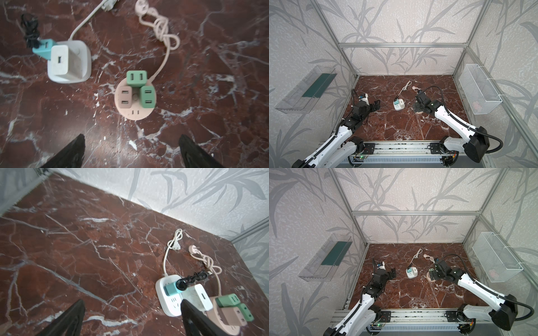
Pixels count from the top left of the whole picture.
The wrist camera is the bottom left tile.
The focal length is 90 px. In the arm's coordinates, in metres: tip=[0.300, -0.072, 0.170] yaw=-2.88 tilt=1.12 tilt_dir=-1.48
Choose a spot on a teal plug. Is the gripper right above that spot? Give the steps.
Teal plug: pixel (171, 288)
Where the gripper would land: (109, 316)
Offset right in the picture ≈ 0.141 m
Offset up in the picture ≈ 0.055 m
Picture right, in the arm's axes = (cos(yaw), sin(yaw)) = (cos(-2.88), sin(-2.88)) = (-0.966, -0.259)
Picture up, in the arm's axes = (-sin(yaw), cos(yaw)) = (0.259, -0.966)
Move = offset right * picture right + offset up * picture up = 0.141 * (-0.966, -0.259) + 0.055 * (0.259, -0.966) = (-0.122, -0.090) m
Goal = tip + move = (0.300, -0.072) + (-0.122, -0.090) = (0.178, -0.162) m
Length of the move = sqrt((-0.122)^2 + (-0.090)^2) = 0.152 m
Lined up (within 0.02 m)? 0.152 >= 0.02, so no
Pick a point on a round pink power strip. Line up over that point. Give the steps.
Round pink power strip: pixel (228, 328)
Where the gripper would land: (109, 316)
Offset right in the picture ≈ 0.352 m
Offset up in the picture ≈ -0.025 m
Picture right, in the arm's axes = (cos(yaw), sin(yaw)) = (cos(-2.88), sin(-2.88)) = (-0.966, -0.259)
Picture up, in the arm's axes = (-sin(yaw), cos(yaw)) = (0.259, -0.966)
Move = offset right * picture right + offset up * picture up = 0.352 * (-0.966, -0.259) + (-0.025) * (0.259, -0.966) = (-0.347, -0.067) m
Goal = tip + move = (0.300, -0.072) + (-0.347, -0.067) = (-0.047, -0.139) m
Length of the move = sqrt((-0.347)^2 + (-0.067)^2) = 0.353 m
Lined up before the move (within 0.02 m)? 0.353 >= 0.02, so no
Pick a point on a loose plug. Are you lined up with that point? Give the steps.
Loose plug: pixel (176, 247)
Where the gripper would land: (109, 316)
Offset right in the picture ≈ 0.246 m
Offset up in the picture ≈ 0.234 m
Picture right, in the arm's axes = (cos(yaw), sin(yaw)) = (cos(-2.88), sin(-2.88)) = (-0.966, -0.259)
Picture up, in the arm's axes = (-sin(yaw), cos(yaw)) = (0.259, -0.966)
Move = offset right * picture right + offset up * picture up = 0.246 * (-0.966, -0.259) + 0.234 * (0.259, -0.966) = (-0.177, -0.290) m
Goal = tip + move = (0.300, -0.072) + (-0.177, -0.290) = (0.123, -0.362) m
Length of the move = sqrt((-0.177)^2 + (-0.290)^2) = 0.340 m
Lined up (within 0.02 m)? 0.340 >= 0.02, so no
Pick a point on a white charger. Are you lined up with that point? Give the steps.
White charger: pixel (196, 297)
Where the gripper would land: (109, 316)
Offset right in the picture ≈ 0.195 m
Offset up in the picture ≈ 0.035 m
Picture right, in the arm's axes = (cos(yaw), sin(yaw)) = (cos(-2.88), sin(-2.88)) = (-0.966, -0.259)
Picture up, in the arm's axes = (-sin(yaw), cos(yaw)) = (0.259, -0.966)
Move = offset right * picture right + offset up * picture up = 0.195 * (-0.966, -0.259) + 0.035 * (0.259, -0.966) = (-0.179, -0.084) m
Goal = tip + move = (0.300, -0.072) + (-0.179, -0.084) = (0.121, -0.156) m
Length of the move = sqrt((-0.179)^2 + (-0.084)^2) = 0.198 m
Lined up (within 0.02 m)? 0.198 >= 0.02, so no
